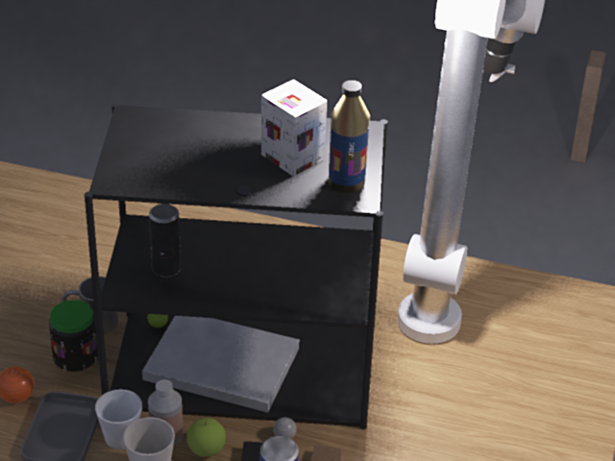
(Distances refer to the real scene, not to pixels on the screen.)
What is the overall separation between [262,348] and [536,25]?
811 millimetres

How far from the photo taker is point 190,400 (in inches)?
108.21

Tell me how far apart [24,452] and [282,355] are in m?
0.52

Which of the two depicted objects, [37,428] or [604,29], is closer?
[37,428]

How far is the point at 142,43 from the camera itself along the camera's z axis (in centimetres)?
491.7

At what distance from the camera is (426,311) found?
9.450 feet

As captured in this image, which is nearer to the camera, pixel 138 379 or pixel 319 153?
pixel 319 153

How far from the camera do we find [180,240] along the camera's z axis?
8.927ft

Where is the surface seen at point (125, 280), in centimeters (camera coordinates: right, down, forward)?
(-32.7, 9.1, 262.9)

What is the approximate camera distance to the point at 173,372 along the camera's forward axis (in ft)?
9.09

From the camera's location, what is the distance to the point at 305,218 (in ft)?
13.83

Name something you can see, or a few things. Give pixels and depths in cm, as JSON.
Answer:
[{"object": "box", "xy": [222, 360], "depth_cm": 279.7}, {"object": "ball", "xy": [284, 427], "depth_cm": 266.3}]

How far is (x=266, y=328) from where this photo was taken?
2.91 meters

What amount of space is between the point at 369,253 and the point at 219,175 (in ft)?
1.25

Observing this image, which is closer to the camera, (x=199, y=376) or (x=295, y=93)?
(x=295, y=93)

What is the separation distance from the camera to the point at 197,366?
2.78 m

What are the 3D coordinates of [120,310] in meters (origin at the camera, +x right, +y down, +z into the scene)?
(-0.329, 0.141, 2.578)

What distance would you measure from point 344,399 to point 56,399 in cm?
54.3
